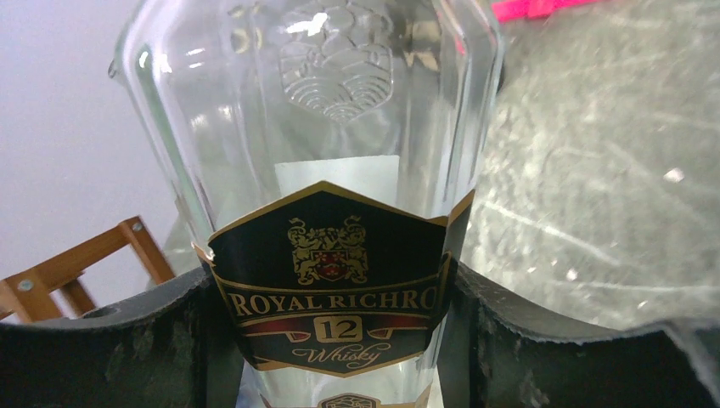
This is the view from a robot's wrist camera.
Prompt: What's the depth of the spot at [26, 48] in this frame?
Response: Approximately 17.8 inches.

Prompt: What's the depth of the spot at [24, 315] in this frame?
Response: Approximately 9.7 inches.

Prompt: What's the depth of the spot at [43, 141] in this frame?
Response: Approximately 18.5 inches.

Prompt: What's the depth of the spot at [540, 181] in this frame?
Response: Approximately 12.8 inches.

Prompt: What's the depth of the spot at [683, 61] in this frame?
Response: Approximately 12.0 inches.

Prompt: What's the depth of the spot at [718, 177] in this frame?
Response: Approximately 10.3 inches.

